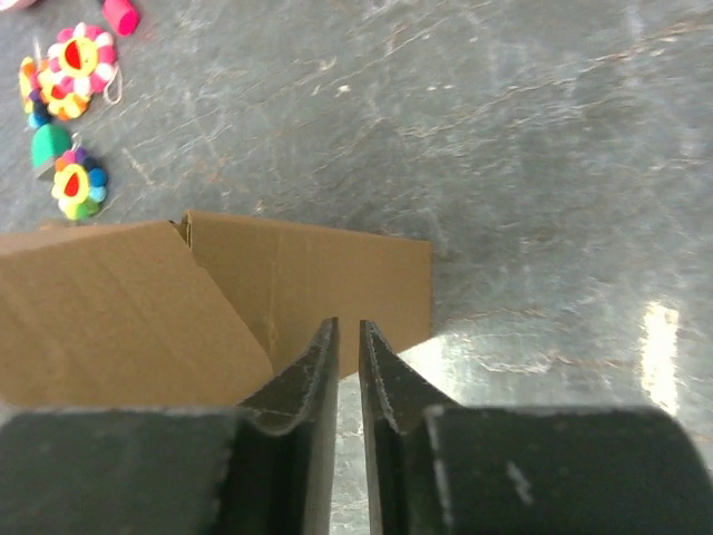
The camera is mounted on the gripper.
left or right the cardboard at column 287, row 275: left
end effector to the cardboard at column 287, row 275 axial (centimetres): 1.2
